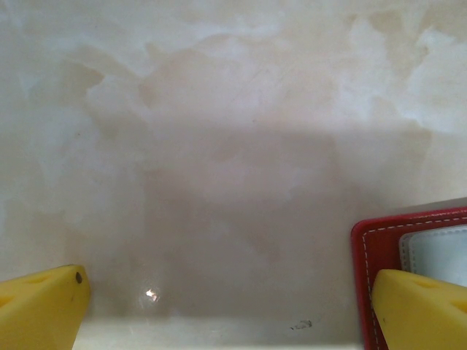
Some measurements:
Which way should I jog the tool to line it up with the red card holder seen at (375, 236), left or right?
right
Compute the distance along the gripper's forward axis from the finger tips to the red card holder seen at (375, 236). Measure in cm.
0.7
